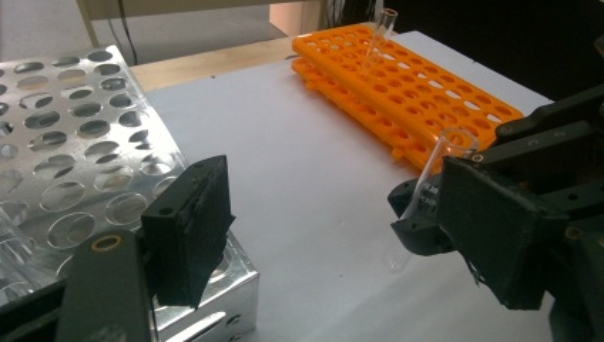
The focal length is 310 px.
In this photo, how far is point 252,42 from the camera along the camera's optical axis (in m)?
1.949

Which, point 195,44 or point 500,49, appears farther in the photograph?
point 195,44

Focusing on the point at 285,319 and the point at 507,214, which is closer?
the point at 507,214

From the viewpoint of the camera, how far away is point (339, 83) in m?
0.330

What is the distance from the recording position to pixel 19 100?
200 mm

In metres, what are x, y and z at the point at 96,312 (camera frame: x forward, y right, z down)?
(0.050, -0.033, 0.023)

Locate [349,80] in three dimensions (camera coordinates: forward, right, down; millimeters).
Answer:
(319, 49, -94)

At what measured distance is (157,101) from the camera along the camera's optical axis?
33.5 cm

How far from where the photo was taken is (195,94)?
351 mm

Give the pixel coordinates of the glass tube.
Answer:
(436, 170)

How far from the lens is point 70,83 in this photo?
21.8cm

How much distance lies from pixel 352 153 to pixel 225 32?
1994 millimetres

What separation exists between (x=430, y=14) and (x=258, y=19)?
139.7 centimetres

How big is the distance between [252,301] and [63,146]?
0.460 ft

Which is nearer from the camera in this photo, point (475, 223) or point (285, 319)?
point (475, 223)

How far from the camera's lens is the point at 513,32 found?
940mm

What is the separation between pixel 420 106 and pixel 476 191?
23.5 cm

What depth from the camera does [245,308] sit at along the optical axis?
15.6cm
